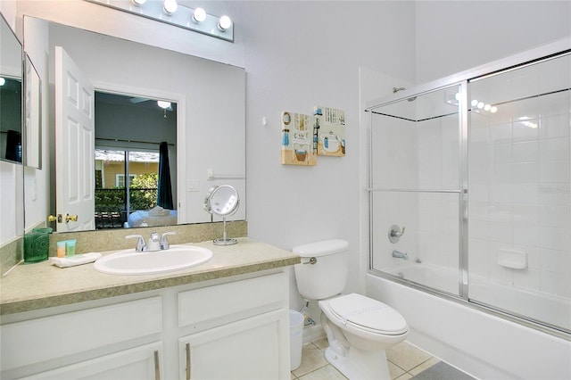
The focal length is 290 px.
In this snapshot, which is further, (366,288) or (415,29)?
(415,29)

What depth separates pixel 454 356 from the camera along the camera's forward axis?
1.81 metres

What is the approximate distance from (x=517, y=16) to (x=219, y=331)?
2.93m

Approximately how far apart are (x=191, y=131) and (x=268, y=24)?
3.00 ft

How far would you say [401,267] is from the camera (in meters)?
2.51

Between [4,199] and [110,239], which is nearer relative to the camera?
[4,199]

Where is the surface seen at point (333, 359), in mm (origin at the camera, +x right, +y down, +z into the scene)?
(310, 1104, 1861)

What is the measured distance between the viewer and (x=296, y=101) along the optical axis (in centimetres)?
203

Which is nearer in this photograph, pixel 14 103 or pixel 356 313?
pixel 14 103

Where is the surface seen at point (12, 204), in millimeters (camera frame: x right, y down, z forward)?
(-1032, 56, 1085)

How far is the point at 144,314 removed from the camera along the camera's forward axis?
982mm

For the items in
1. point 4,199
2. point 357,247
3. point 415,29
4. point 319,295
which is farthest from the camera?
point 415,29

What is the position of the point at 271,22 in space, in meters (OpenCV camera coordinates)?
(-0.09, -1.12, 1.93)

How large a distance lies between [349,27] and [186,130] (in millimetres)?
1611

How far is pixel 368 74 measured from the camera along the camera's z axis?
2.45 m

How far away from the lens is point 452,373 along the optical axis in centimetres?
175

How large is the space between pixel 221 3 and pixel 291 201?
131 cm

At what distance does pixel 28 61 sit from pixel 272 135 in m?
1.24

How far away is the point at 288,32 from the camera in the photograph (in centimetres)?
200

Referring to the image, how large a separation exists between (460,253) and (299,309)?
3.77 ft

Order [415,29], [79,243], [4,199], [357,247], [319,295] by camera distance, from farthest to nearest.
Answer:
1. [415,29]
2. [357,247]
3. [319,295]
4. [79,243]
5. [4,199]

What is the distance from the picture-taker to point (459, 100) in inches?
73.8

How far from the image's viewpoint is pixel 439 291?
1.96 meters
